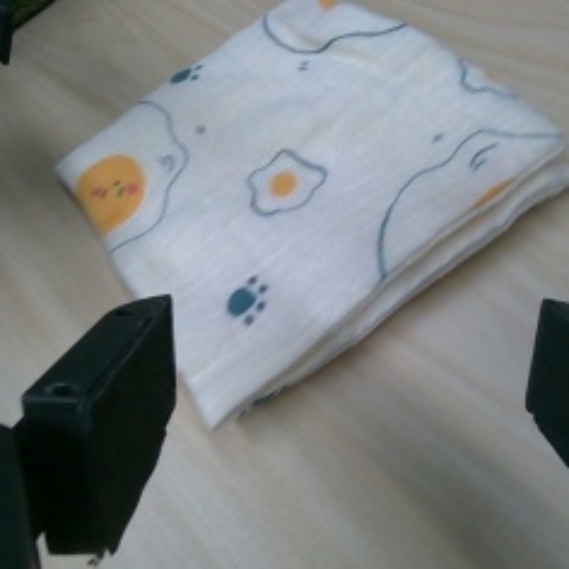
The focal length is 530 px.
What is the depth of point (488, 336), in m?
0.17
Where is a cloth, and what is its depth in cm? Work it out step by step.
Pixel: (329, 162)
Endpoints: (137, 294), (474, 68)
Size in the image = sqrt((474 - 137)^2 + (294 - 68)^2) = 406 px
Physical size: about 14.8 cm
Depth = focal length * physical size / size in the image = 530 * 14.8 / 406 = 19.3 cm
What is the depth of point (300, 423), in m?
0.17
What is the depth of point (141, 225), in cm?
20.6
